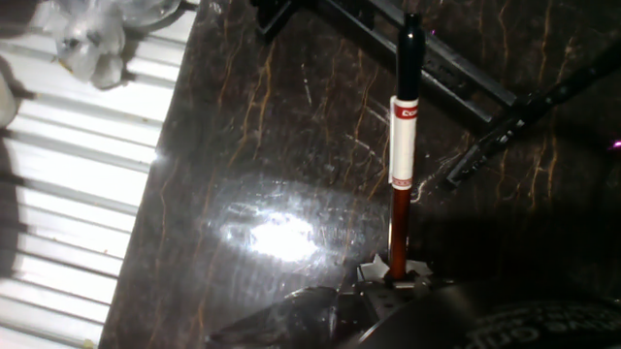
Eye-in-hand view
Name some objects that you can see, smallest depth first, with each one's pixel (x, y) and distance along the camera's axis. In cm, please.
black metal frame: [447, 77], 35.5 cm
clear plastic bag: [90, 45], 41.5 cm
clear plastic bag: [8, 104], 45.6 cm

